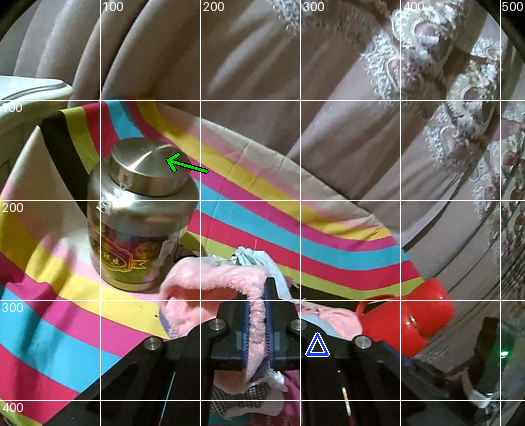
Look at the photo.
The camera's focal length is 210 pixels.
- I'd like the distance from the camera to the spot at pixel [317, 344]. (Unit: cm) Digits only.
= 6.4
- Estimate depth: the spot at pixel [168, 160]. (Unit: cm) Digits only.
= 20.6
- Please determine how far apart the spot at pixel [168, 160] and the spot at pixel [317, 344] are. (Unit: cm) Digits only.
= 21.4
